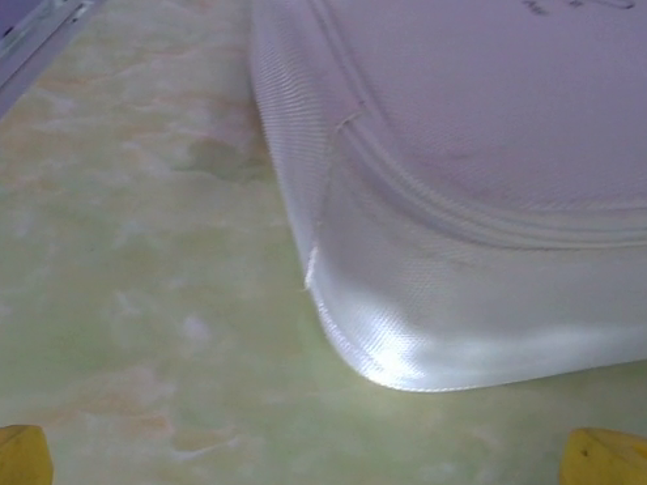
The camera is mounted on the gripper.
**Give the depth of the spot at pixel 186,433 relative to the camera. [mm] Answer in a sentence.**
That's 167 millimeters.

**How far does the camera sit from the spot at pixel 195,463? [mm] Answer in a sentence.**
It's 161 millimeters away.

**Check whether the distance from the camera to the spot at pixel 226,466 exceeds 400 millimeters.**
No.

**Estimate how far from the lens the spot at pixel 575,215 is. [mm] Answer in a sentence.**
Its depth is about 126 millimeters.

